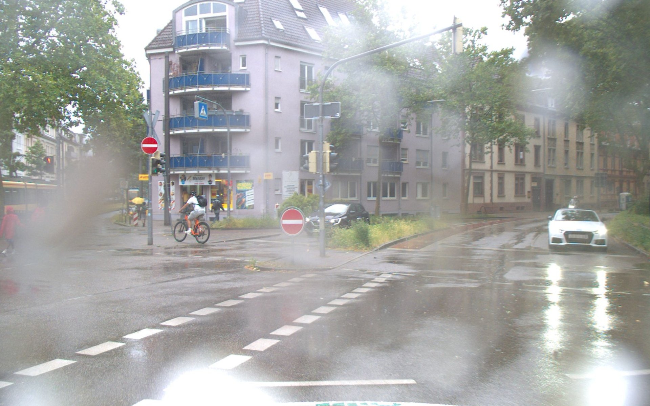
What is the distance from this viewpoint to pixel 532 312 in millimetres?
7887

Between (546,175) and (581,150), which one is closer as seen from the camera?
(546,175)

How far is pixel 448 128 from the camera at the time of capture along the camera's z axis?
5245 cm

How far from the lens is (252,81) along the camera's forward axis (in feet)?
126

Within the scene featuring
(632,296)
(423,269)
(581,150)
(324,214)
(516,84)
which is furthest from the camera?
(581,150)

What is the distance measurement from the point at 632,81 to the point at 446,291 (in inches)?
1359

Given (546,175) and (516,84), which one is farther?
(546,175)

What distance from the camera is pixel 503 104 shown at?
48.1 m

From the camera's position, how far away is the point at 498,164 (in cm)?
5809

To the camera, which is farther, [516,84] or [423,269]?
[516,84]

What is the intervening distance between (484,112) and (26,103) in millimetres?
35927

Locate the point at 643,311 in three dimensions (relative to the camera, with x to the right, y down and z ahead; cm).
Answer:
(460, 156, 804)

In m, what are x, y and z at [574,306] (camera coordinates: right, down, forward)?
(3.75, 1.57, 8.40)

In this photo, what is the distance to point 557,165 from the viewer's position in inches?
2638

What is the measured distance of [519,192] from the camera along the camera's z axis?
6119 centimetres

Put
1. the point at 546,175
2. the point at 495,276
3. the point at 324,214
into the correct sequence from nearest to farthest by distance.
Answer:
the point at 495,276
the point at 324,214
the point at 546,175

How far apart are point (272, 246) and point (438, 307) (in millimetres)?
5494

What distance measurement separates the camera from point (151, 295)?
29.2ft

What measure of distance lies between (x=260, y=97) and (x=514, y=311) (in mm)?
32040

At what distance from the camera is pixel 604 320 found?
7458mm

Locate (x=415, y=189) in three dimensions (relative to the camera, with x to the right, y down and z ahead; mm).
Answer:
(7669, -825, 49146)

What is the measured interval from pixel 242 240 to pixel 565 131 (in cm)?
6517

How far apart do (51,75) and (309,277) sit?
16016 millimetres
